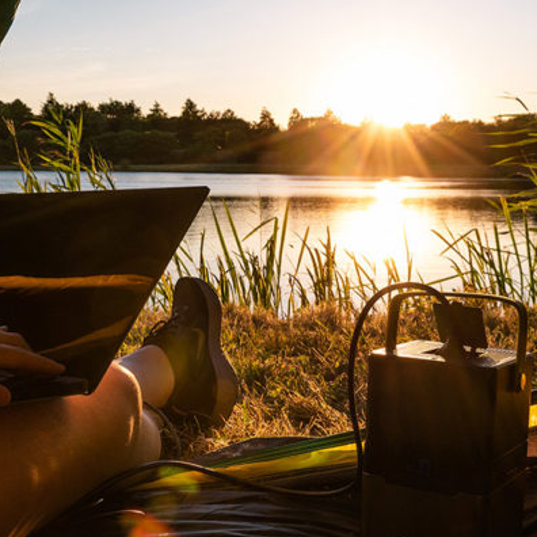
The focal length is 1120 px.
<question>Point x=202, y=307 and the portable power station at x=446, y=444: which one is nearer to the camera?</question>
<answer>the portable power station at x=446, y=444</answer>
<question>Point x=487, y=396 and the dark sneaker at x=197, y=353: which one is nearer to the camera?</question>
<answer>point x=487, y=396</answer>
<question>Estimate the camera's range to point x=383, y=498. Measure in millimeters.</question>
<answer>1259 mm</answer>
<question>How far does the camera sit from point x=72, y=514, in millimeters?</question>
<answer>1322 mm</answer>
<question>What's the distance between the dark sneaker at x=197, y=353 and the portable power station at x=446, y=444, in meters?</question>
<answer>0.686 m</answer>
